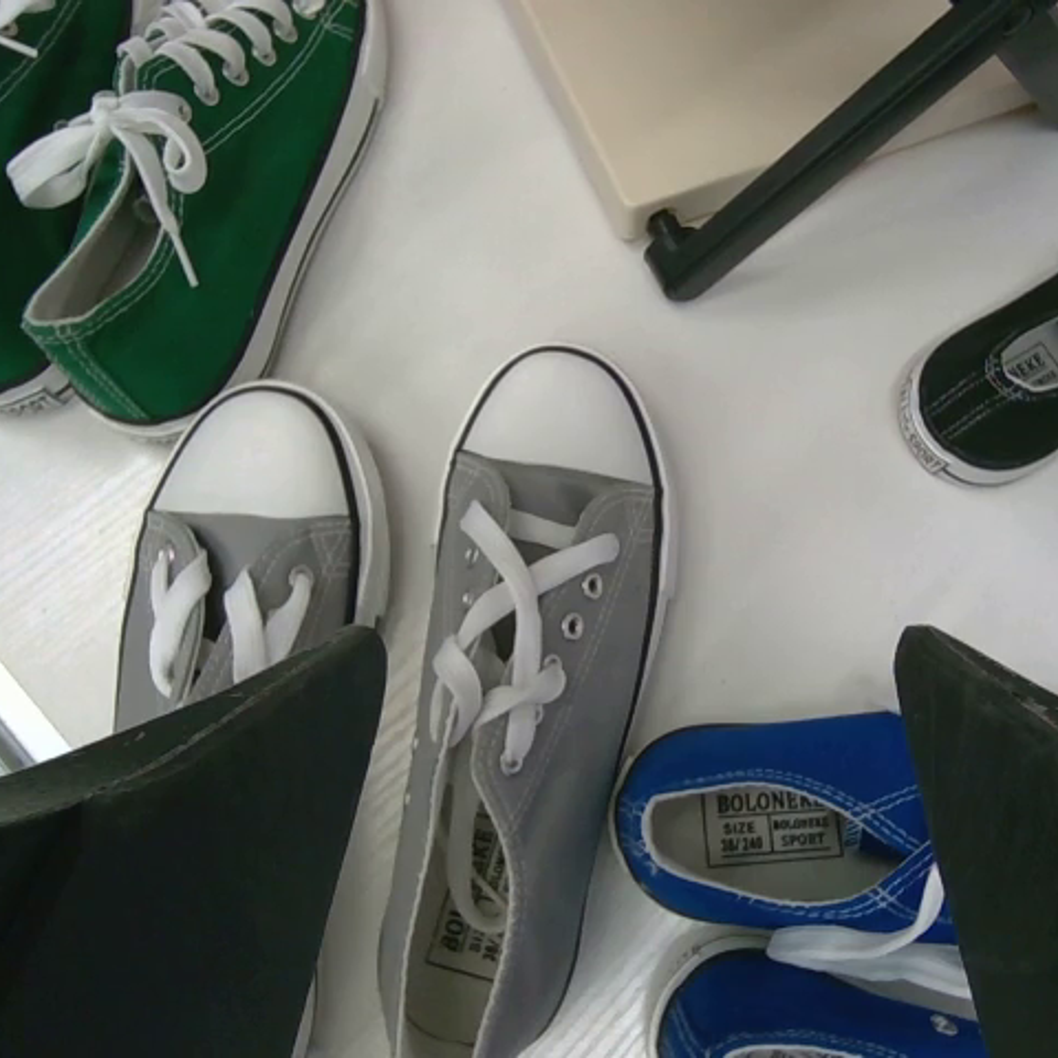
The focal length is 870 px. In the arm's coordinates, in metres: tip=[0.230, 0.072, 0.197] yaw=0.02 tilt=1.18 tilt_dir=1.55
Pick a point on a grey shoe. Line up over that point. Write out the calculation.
Grey shoe: at (554, 574)
Going straight down, the gripper lands at: (598, 725)
Error right in the picture ≈ -0.016 m
Error up in the picture ≈ 0.045 m
Picture right, in the arm's axes = (cos(yaw), sin(yaw)) = (cos(0.02), sin(0.02)) = (1.000, 0.020)
Picture up, in the arm's axes = (-sin(yaw), cos(yaw)) = (-0.020, 1.000)
Move = error right * picture right + error up * picture up = -0.016 * (1.000, 0.020) + 0.045 * (-0.020, 1.000) = (-0.017, 0.045) m
Goal = tip + move = (0.230, 0.072) + (-0.017, 0.045) = (0.213, 0.117) m
Distance to move = sqrt((-0.017)^2 + 0.045^2) = 0.048 m
Lined up to begin with (within 0.02 m)? 0.048 >= 0.02, so no
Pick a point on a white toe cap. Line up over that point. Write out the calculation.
White toe cap: at (558, 408)
Going straight down, the gripper lands at: (598, 725)
Error right in the picture ≈ -0.017 m
Error up in the picture ≈ 0.112 m
Picture right, in the arm's axes = (cos(yaw), sin(yaw)) = (cos(0.02), sin(0.02)) = (1.000, 0.020)
Picture up, in the arm's axes = (-sin(yaw), cos(yaw)) = (-0.020, 1.000)
Move = error right * picture right + error up * picture up = -0.017 * (1.000, 0.020) + 0.112 * (-0.020, 1.000) = (-0.019, 0.112) m
Goal = tip + move = (0.230, 0.072) + (-0.019, 0.112) = (0.211, 0.184) m
Distance to move = sqrt((-0.019)^2 + 0.112^2) = 0.114 m
Lined up to begin with (within 0.02 m)? 0.114 >= 0.02, so no
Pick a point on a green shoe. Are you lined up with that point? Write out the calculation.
Green shoe: at (265, 122)
Going straight down, the gripper lands at: (598, 725)
Error right in the picture ≈ -0.136 m
Error up in the picture ≈ 0.226 m
Picture right, in the arm's axes = (cos(yaw), sin(yaw)) = (cos(0.02), sin(0.02)) = (1.000, 0.020)
Picture up, in the arm's axes = (-sin(yaw), cos(yaw)) = (-0.020, 1.000)
Move = error right * picture right + error up * picture up = -0.136 * (1.000, 0.020) + 0.226 * (-0.020, 1.000) = (-0.141, 0.223) m
Goal = tip + move = (0.230, 0.072) + (-0.141, 0.223) = (0.089, 0.295) m
Distance to move = sqrt((-0.141)^2 + 0.223^2) = 0.264 m
Lined up (within 0.02 m)? 0.264 >= 0.02, so no
